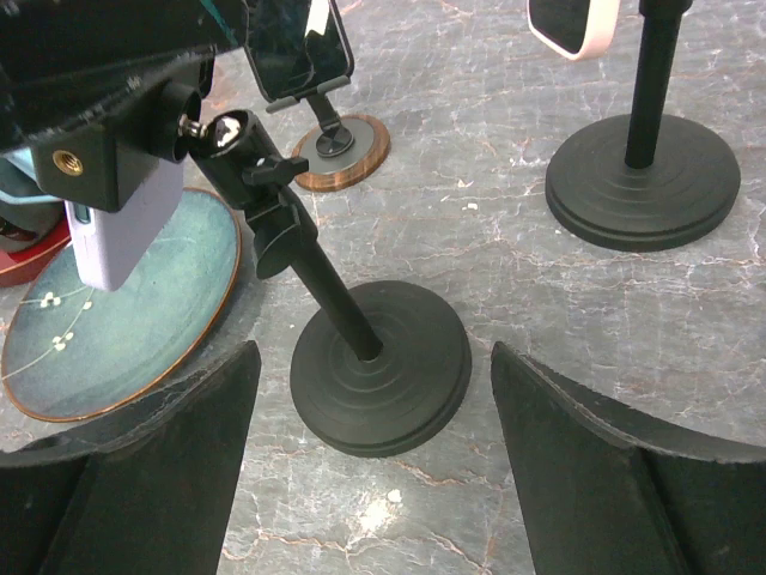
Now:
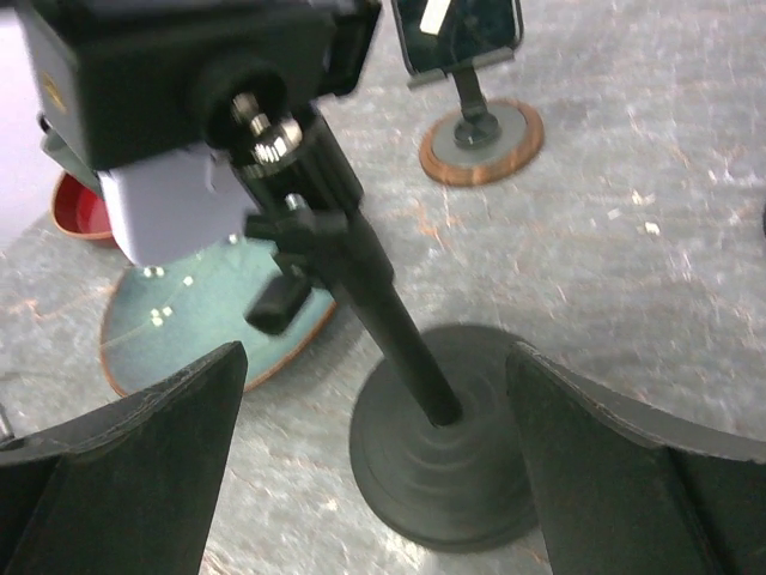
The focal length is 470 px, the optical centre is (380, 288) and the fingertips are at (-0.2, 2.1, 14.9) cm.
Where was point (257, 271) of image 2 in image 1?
[154, 287]
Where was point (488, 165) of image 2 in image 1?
[347, 171]
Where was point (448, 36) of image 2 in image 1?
[293, 68]
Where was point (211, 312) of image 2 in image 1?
[113, 329]
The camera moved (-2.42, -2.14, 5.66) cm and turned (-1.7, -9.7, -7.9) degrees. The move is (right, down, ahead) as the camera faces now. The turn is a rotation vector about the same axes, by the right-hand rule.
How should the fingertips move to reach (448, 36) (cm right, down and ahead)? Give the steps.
Same point in image 1: (293, 68)
Lens distortion: small
With the camera's turn undone = (293, 68) rotated by (1.7, 9.7, 7.9) degrees = (405, 49)
Disparity in x = 405 − 448 = -43 px
Pixels from centre = 405 − 380 = 25 px
Depth = (focal length × move right − pixels from centre × move ahead) ÷ disparity = (470 × (-2.42) − 25 × 5.66) ÷ (-43) = (-1137.4 − 141.5) ÷ (-43) = -1278.9 ÷ (-43) = 29.7 cm
Right of the camera ≈ 4.3 cm
Down from the camera ≈ -16.1 cm
Offset = (right, down, depth) − fingertips = (4.3, -16.1, 29.7) − (-0.2, 2.1, 14.9) = (4.5, -18.2, 14.8) cm
Between the fingers? no
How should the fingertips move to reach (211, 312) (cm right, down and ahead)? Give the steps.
Same point in image 1: (113, 329)
Lens distortion: small
With the camera's turn undone = (113, 329) rotated by (1.7, 9.7, 7.9) degrees = (208, 283)
Disparity in y = 283 − 312 = -29 px
Pixels from centre = 283 − 288 = -5 px
Depth = (focal length × move down − pixels from centre × move ahead) ÷ disparity = (470 × (-2.14) − (-5) × 5.66) ÷ (-29) = (-1005.8 − (-28.3)) ÷ (-29) = -977.5 ÷ (-29) = 33.7 cm
Right of the camera = (x − centre x) × depth ÷ focal length = (211 − 380) × 33.7 ÷ 470 = -12.1 cm
Down from the camera = (y − centre y) × depth ÷ focal length = (312 − 288) × 33.7 ÷ 470 = 1.7 cm
Offset = (right, down, depth) − fingertips = (-12.1, 1.7, 33.7) − (-0.2, 2.1, 14.9) = (-11.9, -0.4, 18.8) cm
Between the fingers? no
